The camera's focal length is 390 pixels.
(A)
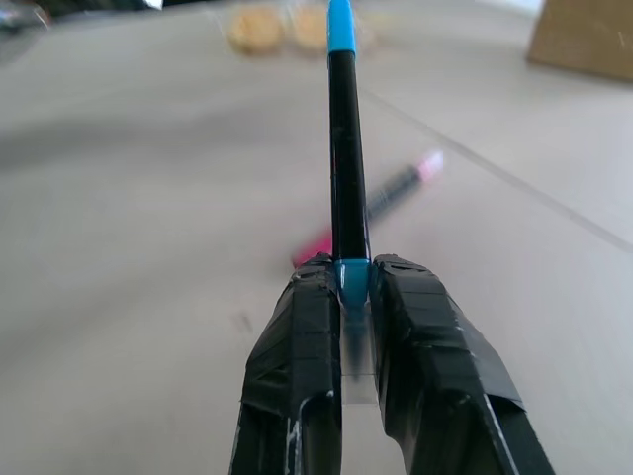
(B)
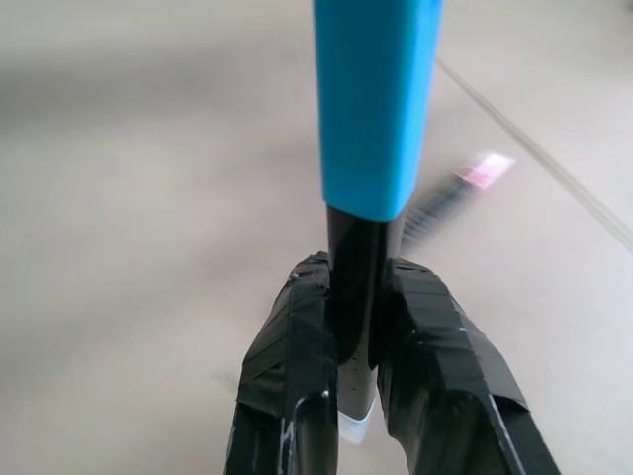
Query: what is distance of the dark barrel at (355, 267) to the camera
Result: 66 millimetres
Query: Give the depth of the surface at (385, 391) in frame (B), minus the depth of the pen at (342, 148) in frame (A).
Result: -37 millimetres
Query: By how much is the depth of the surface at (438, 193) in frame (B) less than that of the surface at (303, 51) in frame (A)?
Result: 212 millimetres
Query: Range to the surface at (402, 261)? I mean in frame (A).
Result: 90 millimetres
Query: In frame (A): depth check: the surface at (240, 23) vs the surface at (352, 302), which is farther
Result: the surface at (240, 23)
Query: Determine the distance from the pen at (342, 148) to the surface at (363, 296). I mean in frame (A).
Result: 44 millimetres
